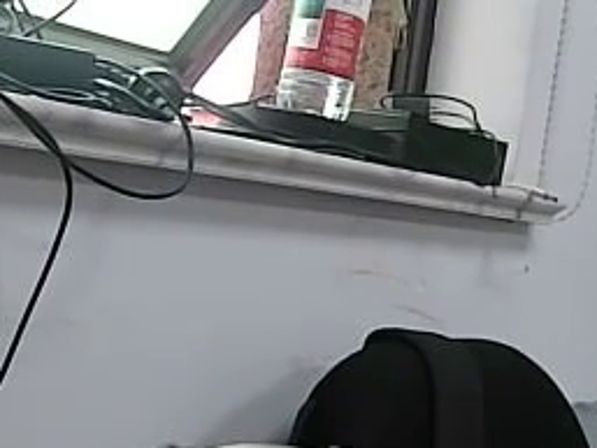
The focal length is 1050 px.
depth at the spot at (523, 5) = 114 centimetres
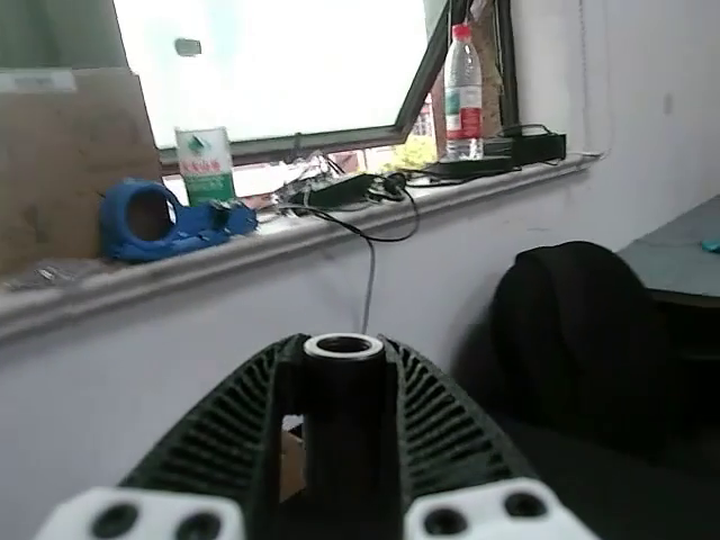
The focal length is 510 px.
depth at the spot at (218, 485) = 8 centimetres
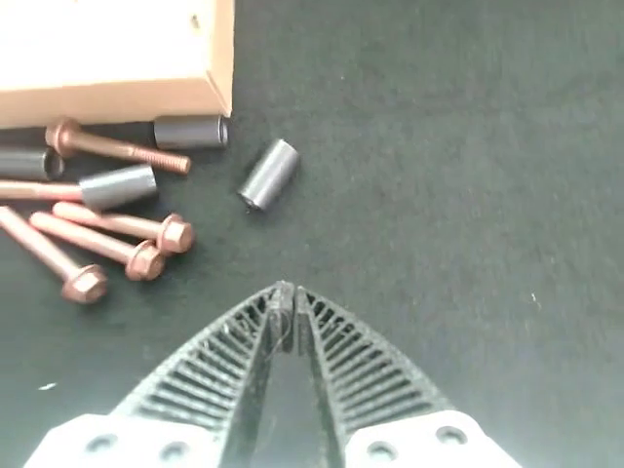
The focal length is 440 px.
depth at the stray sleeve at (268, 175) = 22 centimetres
